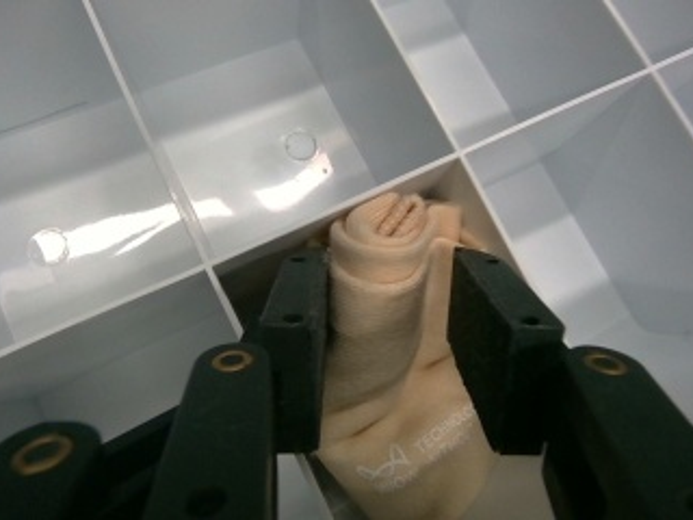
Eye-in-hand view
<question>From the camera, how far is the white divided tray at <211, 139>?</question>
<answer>0.157 m</answer>
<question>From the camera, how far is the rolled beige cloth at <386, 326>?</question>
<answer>0.097 m</answer>
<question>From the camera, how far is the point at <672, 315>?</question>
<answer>0.149 m</answer>
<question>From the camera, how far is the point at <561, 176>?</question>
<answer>0.167 m</answer>
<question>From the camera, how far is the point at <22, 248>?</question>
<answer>0.140 m</answer>
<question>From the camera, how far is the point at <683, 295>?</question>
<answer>0.142 m</answer>
